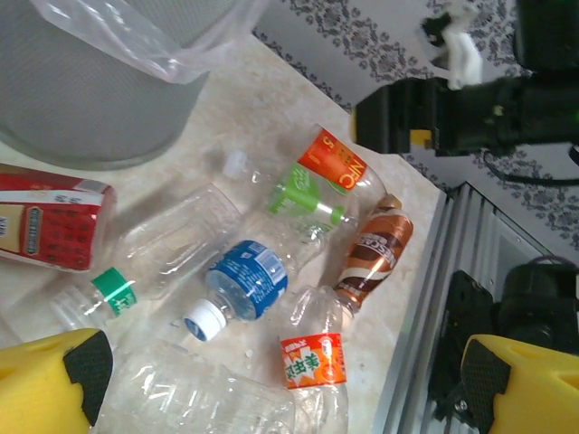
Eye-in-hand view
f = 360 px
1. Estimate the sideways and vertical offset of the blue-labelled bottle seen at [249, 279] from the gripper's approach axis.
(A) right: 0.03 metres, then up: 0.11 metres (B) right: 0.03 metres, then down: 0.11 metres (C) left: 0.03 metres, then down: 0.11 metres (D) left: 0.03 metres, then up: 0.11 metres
C
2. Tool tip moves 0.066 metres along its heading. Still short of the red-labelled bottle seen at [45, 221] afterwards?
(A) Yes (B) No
A
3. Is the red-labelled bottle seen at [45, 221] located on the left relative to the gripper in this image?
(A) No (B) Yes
B
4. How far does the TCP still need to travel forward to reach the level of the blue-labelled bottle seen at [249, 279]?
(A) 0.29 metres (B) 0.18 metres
B
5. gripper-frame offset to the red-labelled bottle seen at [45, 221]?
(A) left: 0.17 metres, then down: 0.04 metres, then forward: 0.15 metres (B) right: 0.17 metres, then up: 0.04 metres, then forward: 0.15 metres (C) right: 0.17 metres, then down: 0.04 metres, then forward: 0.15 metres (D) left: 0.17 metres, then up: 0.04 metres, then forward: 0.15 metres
A
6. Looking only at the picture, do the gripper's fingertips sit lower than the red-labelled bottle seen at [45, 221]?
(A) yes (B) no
A
